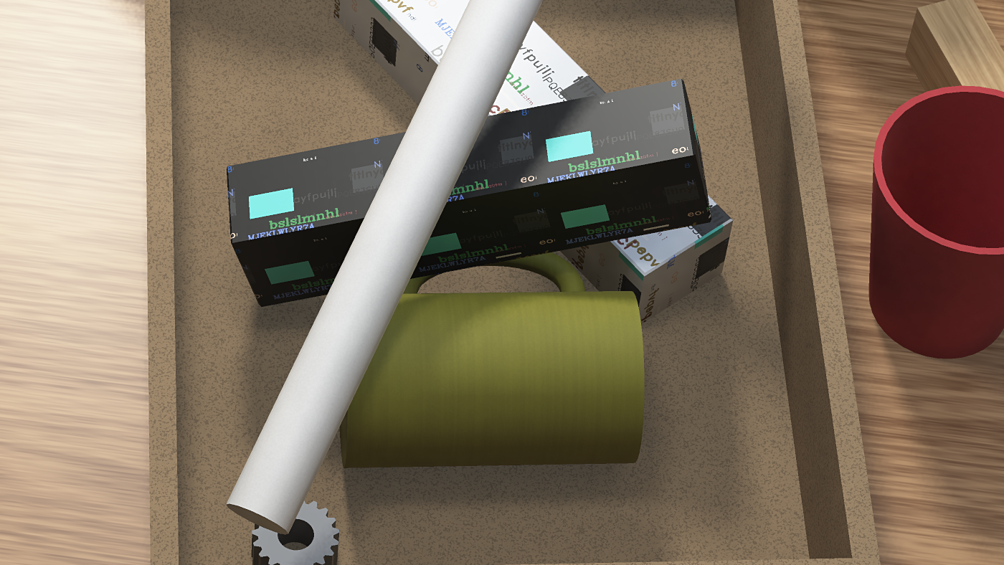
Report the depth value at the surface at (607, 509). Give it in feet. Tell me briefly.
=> Around 4.4 feet.
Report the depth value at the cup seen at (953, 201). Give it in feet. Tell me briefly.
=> Around 4.7 feet.
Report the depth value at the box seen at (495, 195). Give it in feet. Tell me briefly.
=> Around 4.4 feet.
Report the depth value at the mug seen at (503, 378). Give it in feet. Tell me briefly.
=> Around 4.3 feet.
